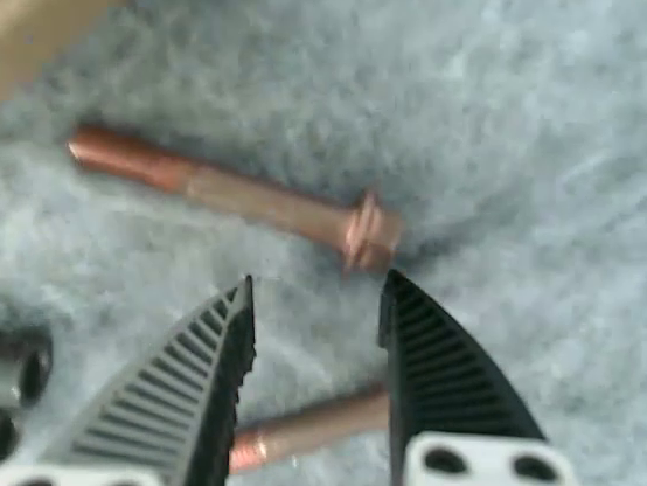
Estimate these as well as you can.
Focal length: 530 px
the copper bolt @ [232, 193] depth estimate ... 128 mm
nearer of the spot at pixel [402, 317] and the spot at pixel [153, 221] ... the spot at pixel [402, 317]
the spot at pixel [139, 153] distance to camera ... 127 mm
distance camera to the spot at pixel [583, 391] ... 138 mm
